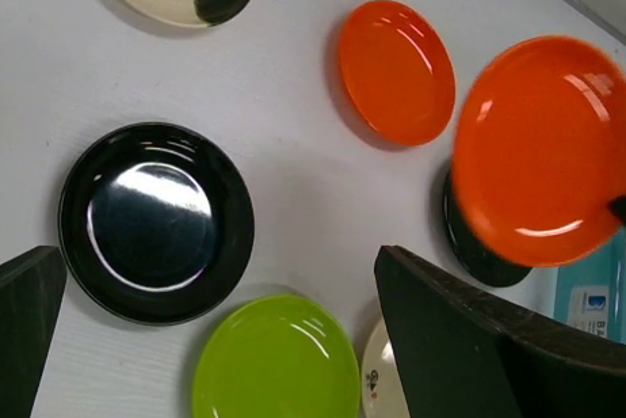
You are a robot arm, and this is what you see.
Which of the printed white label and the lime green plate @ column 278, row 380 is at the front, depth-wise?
The lime green plate.

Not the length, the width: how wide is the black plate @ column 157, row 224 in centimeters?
14.8cm.

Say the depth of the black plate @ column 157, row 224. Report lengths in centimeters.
40.0cm.

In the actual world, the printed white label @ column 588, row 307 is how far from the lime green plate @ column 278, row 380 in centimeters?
35.3cm.

